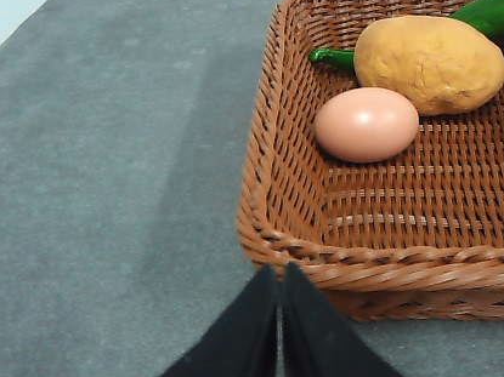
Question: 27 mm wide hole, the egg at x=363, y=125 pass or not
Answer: no

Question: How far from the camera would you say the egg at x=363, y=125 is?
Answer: about 30.2 cm

